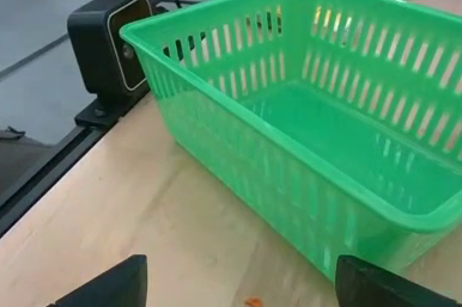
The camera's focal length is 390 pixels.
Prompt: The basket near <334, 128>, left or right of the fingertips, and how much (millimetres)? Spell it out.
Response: right by fifty-four millimetres

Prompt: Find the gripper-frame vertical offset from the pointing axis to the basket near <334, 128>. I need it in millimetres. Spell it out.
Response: up by twenty-one millimetres

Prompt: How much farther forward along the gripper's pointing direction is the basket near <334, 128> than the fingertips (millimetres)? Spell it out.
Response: one hundred eight millimetres

